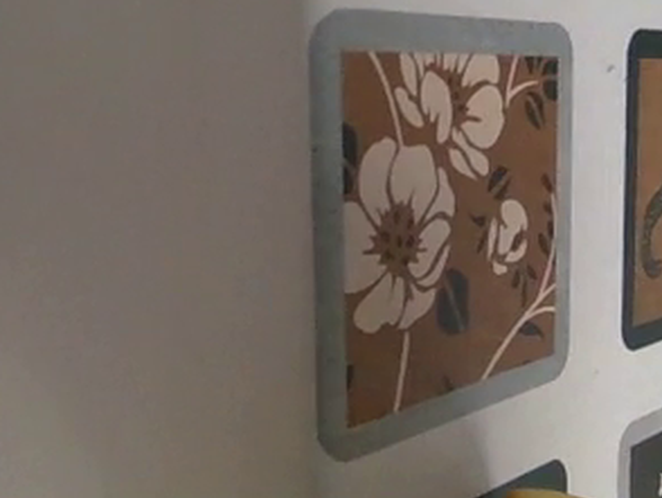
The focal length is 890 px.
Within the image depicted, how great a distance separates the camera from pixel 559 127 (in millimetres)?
98

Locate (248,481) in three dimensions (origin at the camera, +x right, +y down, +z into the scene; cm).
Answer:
(-0.8, 2.1, 8.2)

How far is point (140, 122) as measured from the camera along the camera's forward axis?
89 millimetres

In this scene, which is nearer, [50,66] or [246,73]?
[246,73]

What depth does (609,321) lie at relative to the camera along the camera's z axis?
4.29 inches

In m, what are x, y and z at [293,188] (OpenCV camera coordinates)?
(-0.003, -0.005, 0.074)

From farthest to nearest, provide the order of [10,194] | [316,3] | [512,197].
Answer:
[10,194] → [512,197] → [316,3]

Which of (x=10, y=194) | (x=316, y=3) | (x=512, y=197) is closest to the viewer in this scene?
(x=316, y=3)

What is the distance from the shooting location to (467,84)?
87 millimetres

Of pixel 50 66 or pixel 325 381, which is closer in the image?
pixel 325 381

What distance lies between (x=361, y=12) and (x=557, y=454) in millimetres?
56

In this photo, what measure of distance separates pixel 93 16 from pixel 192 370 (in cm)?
4.0

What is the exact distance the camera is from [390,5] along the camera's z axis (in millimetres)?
79

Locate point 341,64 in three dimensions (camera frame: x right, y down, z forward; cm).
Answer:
(0.1, -1.6, 7.5)

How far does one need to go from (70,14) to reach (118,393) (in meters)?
0.044

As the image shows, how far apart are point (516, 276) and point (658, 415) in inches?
1.50

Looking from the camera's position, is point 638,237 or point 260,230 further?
point 638,237

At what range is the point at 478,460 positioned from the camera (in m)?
0.093

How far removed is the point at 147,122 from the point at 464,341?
38 mm

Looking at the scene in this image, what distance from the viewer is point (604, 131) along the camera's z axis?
10.5cm

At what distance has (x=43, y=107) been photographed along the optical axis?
10.5 cm

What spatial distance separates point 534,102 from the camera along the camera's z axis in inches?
3.74
